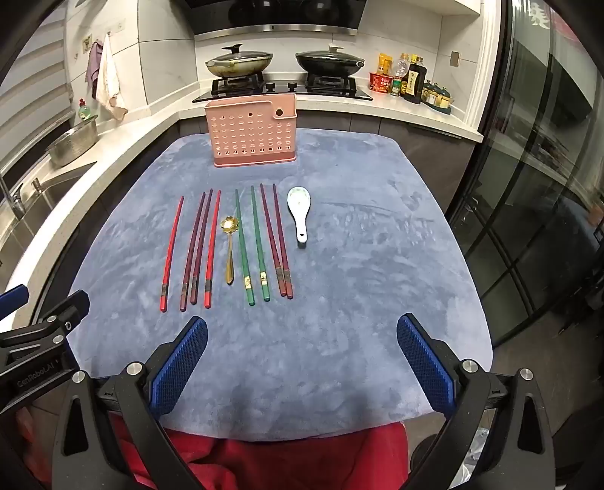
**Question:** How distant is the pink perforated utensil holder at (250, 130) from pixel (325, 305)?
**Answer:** 14.5 inches

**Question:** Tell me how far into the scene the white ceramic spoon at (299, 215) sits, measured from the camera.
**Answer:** 14.3 inches

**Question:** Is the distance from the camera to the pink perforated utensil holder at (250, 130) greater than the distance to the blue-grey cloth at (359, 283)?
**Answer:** yes

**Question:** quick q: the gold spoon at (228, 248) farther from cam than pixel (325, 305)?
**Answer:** yes

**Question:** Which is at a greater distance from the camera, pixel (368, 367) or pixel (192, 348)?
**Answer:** pixel (368, 367)

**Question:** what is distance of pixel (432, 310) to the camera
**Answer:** 10.7 inches

